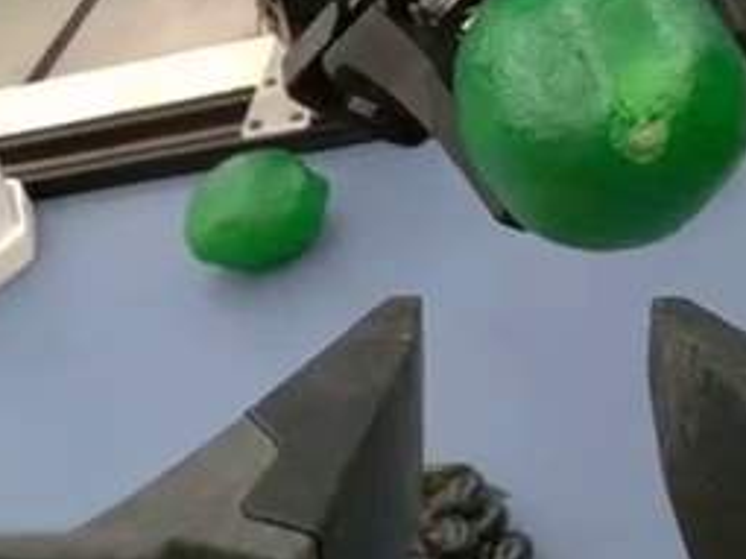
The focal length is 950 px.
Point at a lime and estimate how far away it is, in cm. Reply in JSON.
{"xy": [604, 98], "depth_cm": 18.3}
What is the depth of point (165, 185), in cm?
67.3
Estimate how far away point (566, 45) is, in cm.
18.9
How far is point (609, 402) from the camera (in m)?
0.441
